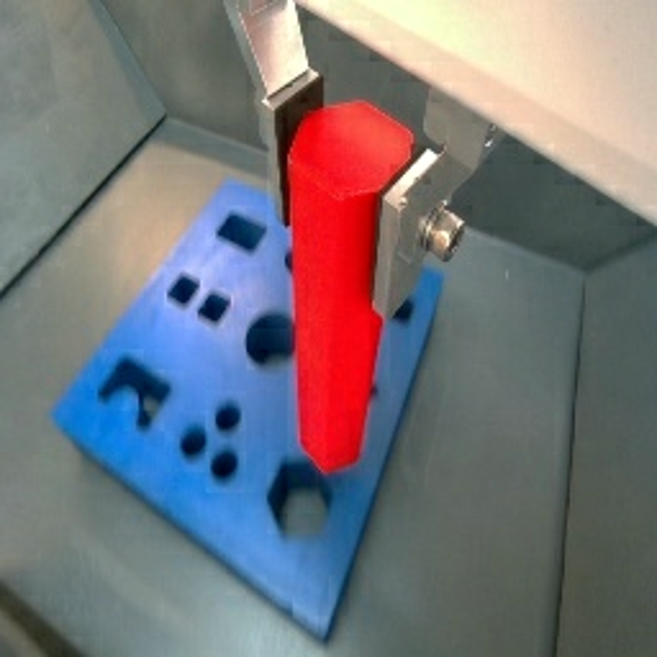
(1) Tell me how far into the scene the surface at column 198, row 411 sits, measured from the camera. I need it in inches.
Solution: roughly 11.4 in
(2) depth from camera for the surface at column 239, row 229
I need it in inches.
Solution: roughly 15.5 in
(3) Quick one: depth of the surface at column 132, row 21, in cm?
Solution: roughly 49.7 cm
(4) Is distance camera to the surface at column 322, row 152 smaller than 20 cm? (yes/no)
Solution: yes
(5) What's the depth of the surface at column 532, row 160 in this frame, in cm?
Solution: roughly 36.9 cm
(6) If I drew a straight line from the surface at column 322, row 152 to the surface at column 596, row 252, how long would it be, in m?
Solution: roughly 0.381 m
